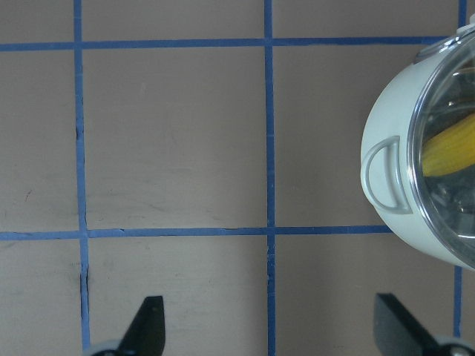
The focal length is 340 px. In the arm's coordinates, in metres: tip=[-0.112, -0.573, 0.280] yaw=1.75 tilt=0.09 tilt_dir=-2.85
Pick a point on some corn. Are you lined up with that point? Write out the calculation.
Corn: pixel (449, 152)
Going straight down, the gripper lands at: (251, 220)
Error right in the picture ~ 0.199 m
Error up in the picture ~ 0.079 m
Picture right, in the arm's axes = (cos(yaw), sin(yaw)) = (cos(1.75), sin(1.75)) = (-0.178, 0.984)
Picture up, in the arm's axes = (-sin(yaw), cos(yaw)) = (-0.984, -0.178)
Move = error right * picture right + error up * picture up = 0.199 * (-0.178, 0.984) + 0.079 * (-0.984, -0.178) = (-0.113, 0.182) m
Goal = tip + move = (-0.112, -0.573) + (-0.113, 0.182) = (-0.225, -0.391) m
Length of the move = sqrt((-0.113)**2 + 0.182**2) = 0.214 m
Lined up (within 0.02 m)? 0.214 >= 0.02, so no
